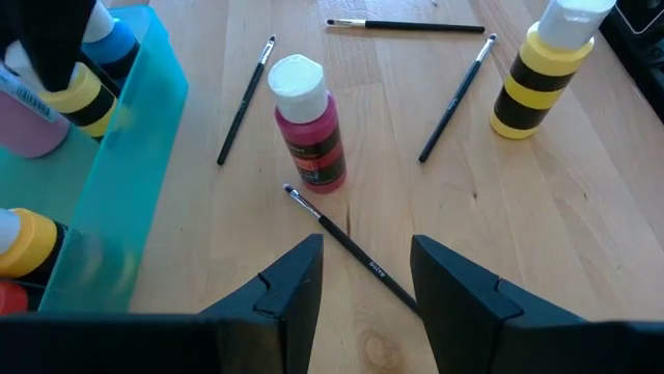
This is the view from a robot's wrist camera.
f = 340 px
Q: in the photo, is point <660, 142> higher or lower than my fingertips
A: Point <660, 142> is higher in the photo.
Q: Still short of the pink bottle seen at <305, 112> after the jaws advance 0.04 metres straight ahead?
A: yes
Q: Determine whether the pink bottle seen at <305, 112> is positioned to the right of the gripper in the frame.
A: no
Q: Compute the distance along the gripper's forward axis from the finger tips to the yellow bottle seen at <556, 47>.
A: The yellow bottle seen at <556, 47>: 0.095 metres.
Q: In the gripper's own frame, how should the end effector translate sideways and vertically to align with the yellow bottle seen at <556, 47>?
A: It's 0.107 metres right and 0.066 metres up.
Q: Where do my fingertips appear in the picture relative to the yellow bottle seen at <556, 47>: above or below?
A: In the picture, the fingertips are below the yellow bottle seen at <556, 47>.
